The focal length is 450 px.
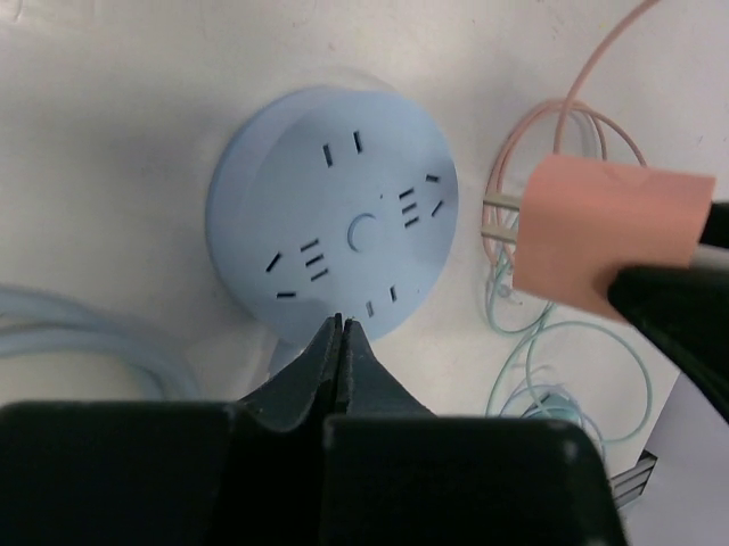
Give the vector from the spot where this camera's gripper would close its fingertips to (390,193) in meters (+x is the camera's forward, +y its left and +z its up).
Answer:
(0.020, -0.016, 0.049)

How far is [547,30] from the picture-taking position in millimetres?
232

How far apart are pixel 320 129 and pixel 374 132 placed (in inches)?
0.85

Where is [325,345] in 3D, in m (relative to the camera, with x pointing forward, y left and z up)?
(0.116, 0.010, -0.018)

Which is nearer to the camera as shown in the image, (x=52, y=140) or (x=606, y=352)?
(x=52, y=140)

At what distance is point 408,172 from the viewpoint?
0.561ft

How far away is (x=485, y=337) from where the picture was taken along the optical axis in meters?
0.30

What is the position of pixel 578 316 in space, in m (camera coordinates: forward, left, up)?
(0.368, -0.178, -0.034)

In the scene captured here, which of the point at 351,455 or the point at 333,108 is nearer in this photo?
the point at 351,455

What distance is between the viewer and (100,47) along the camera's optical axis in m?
0.13

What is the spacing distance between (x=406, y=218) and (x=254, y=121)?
2.65 inches

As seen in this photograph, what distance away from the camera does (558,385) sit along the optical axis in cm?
39.4

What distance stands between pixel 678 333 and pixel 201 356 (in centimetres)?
16.0

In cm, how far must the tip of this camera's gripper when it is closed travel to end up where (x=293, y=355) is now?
6.4

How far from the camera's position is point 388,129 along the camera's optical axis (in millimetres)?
159

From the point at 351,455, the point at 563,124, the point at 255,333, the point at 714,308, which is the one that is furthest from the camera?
the point at 563,124

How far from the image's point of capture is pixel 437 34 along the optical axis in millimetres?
192

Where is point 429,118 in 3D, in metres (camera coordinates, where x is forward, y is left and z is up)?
(0.169, -0.025, 0.060)

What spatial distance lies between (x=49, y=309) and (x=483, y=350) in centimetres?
24.5

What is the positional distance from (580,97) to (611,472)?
1.764ft

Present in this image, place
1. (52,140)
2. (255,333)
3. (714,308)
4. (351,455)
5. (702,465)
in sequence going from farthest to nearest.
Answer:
(702,465) → (255,333) → (52,140) → (714,308) → (351,455)

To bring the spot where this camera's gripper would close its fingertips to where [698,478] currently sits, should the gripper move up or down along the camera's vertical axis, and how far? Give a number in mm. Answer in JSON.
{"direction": "down", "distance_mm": 292}

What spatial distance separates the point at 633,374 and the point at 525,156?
38.3 cm

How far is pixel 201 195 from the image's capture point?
15.7 cm

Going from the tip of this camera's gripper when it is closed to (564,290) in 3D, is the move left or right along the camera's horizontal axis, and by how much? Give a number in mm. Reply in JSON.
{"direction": "right", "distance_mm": 65}

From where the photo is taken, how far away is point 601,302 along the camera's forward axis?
0.409ft

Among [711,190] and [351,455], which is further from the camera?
[711,190]
